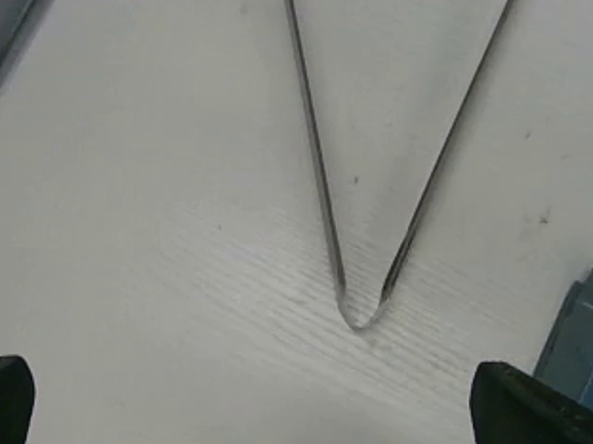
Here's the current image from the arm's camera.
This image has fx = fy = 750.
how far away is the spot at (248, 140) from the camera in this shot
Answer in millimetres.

The camera is 390 millimetres from the spot at (248, 140).

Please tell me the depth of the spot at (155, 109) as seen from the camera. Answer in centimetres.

Looks like 39.7 centimetres.

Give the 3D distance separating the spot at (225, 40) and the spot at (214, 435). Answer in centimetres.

20.5 centimetres or so.

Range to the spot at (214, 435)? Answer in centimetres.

Estimated at 35.9 centimetres.

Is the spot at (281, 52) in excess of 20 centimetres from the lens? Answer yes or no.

Yes

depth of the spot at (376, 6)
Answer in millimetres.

The camera is 402 millimetres from the spot at (376, 6).

